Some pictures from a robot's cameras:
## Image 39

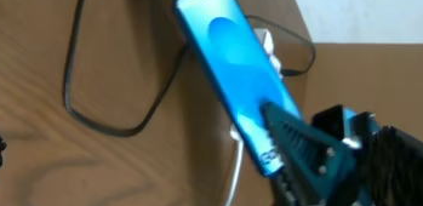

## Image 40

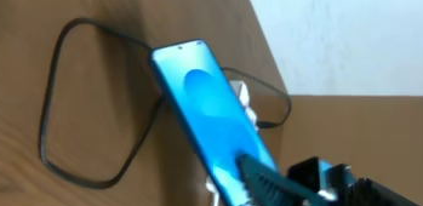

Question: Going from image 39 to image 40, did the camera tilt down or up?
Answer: Up.

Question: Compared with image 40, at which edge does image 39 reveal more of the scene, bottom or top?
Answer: Bottom.

